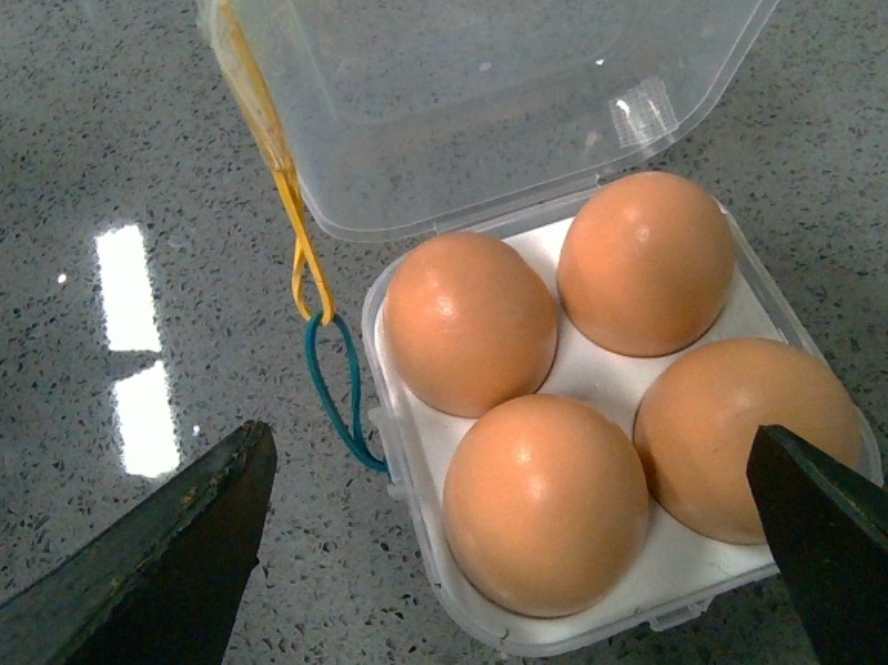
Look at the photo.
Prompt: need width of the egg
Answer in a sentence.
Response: The span of the egg from edge to edge is 4.2 centimetres.

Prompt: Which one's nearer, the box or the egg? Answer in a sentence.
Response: Of the box and the egg, the shallower in depth is the egg.

